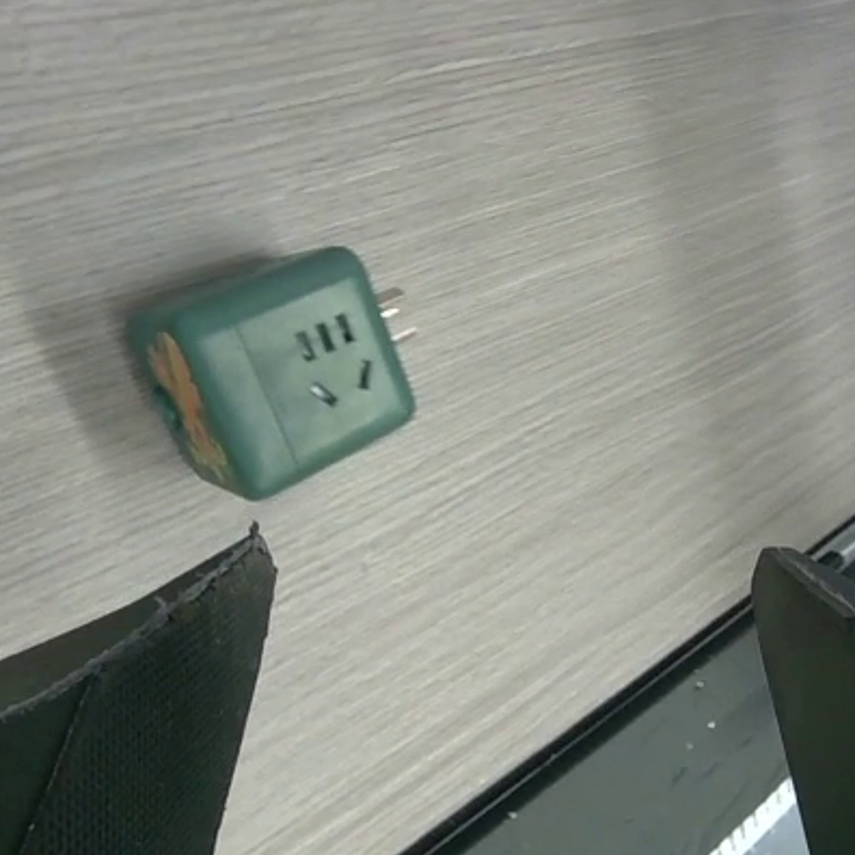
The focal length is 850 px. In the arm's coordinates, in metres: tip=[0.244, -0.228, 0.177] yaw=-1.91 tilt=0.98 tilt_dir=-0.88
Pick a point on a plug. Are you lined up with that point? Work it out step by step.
Plug: pixel (275, 376)
Going straight down, the gripper lands at: (286, 493)
Error right in the image ≈ -0.004 m
Error up in the image ≈ 0.032 m
Image right, in the arm's axes = (cos(yaw), sin(yaw)) = (cos(-1.91), sin(-1.91)) = (-0.333, -0.943)
Image up, in the arm's axes = (-sin(yaw), cos(yaw)) = (0.943, -0.333)
Move = error right × image right + error up × image up = -0.004 × (-0.333, -0.943) + 0.032 × (0.943, -0.333) = (0.032, -0.007) m
Goal = tip + move = (0.244, -0.228) + (0.032, -0.007) = (0.276, -0.235) m
Distance to move = √(0.032² + (-0.007)²) = 0.033 m
Lined up (within 0.02 m)? 0.033 ≥ 0.02, so no
